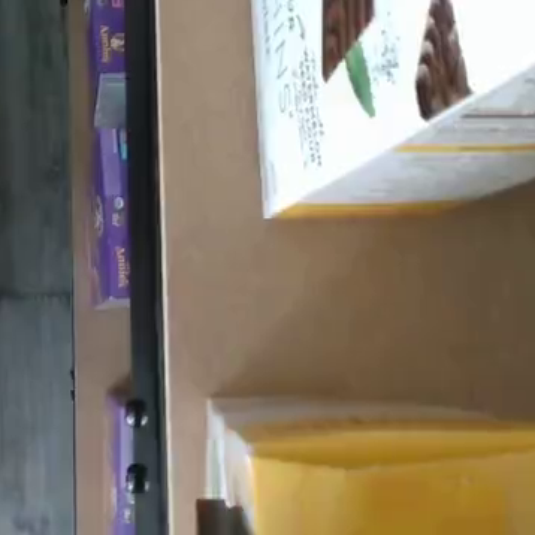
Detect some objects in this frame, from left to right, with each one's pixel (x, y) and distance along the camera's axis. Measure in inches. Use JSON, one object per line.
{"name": "purple box", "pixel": [111, 251], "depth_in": 28.1}
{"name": "purple box", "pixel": [121, 510], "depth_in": 26.9}

